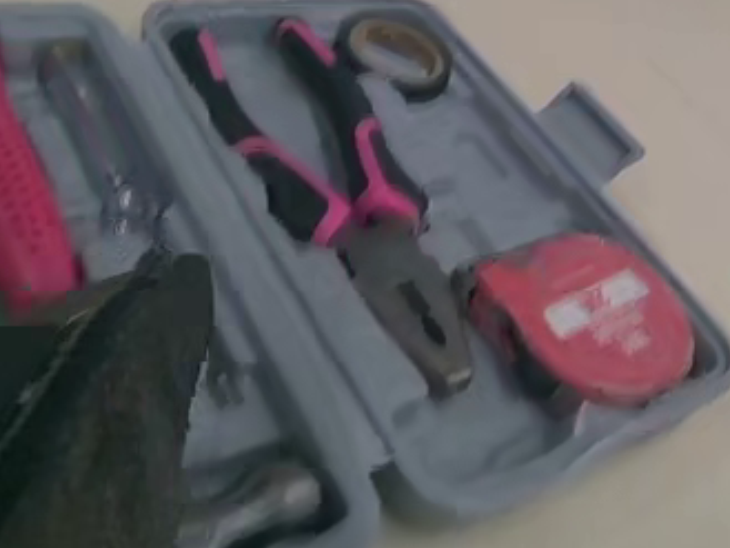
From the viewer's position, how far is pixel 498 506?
206mm

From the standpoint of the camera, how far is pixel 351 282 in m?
0.243

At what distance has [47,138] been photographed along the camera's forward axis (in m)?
0.253

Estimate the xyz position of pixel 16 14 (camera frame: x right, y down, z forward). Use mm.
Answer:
(-105, -79, 269)

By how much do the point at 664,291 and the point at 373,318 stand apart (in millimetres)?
91

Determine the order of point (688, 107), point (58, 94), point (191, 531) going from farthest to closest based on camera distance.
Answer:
point (688, 107) → point (58, 94) → point (191, 531)

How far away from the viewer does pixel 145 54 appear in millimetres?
278

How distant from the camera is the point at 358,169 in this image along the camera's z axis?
0.270m

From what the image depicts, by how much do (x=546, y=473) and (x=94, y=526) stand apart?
0.521 ft

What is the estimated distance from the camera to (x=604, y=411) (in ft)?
0.761

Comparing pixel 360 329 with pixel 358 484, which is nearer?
pixel 358 484

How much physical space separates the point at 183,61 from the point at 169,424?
0.723 feet

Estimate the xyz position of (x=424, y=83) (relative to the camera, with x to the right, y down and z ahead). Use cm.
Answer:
(2.2, -7.1, 31.7)

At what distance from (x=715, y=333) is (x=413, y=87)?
137mm

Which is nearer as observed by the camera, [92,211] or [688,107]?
[92,211]

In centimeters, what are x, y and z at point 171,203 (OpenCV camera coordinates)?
(-5.2, -2.0, 24.4)

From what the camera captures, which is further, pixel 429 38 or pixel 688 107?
pixel 688 107

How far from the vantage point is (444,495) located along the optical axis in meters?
0.204

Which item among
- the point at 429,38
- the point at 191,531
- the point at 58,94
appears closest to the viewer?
the point at 191,531

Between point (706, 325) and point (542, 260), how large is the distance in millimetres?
55

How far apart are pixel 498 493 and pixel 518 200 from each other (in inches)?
4.48

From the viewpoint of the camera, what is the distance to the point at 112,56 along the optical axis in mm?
270

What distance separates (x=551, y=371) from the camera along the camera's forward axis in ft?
0.768
